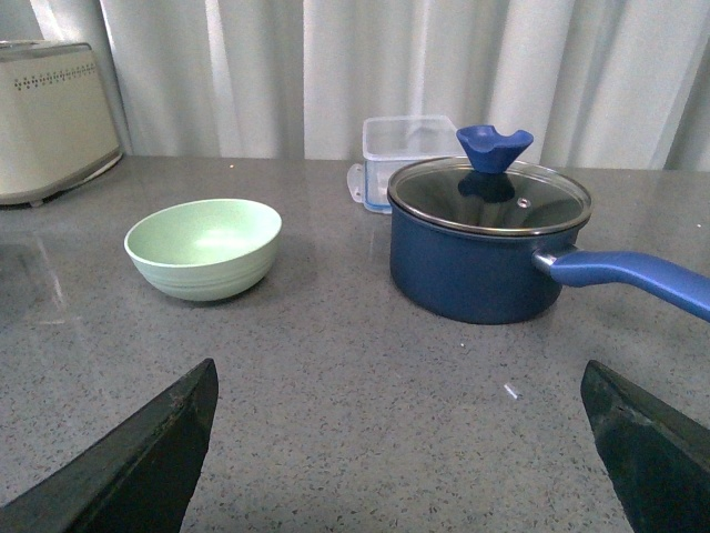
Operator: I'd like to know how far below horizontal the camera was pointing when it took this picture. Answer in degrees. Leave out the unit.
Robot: 31
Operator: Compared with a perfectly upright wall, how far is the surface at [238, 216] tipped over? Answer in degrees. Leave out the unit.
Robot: 17
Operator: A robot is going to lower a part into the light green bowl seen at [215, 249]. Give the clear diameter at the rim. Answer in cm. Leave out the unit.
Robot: 13
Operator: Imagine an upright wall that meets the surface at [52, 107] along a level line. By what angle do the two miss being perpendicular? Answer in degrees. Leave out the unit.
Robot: 90
